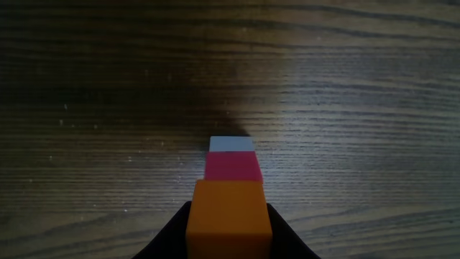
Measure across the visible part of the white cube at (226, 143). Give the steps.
True size ≈ 2.5 cm
Endpoints: (210, 143), (253, 143)
Size in the image = 253 - 210 = 43 px
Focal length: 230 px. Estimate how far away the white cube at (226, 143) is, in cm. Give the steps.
Depth = focal length · true size / size in the image = 230 · 2.5 / 43 = 13.4 cm
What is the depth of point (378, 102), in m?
0.144
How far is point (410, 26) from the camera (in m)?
0.129
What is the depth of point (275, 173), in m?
0.159
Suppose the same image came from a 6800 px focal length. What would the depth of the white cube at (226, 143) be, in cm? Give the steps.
Depth = focal length · true size / size in the image = 6800 · 2.5 / 43 = 395.3 cm
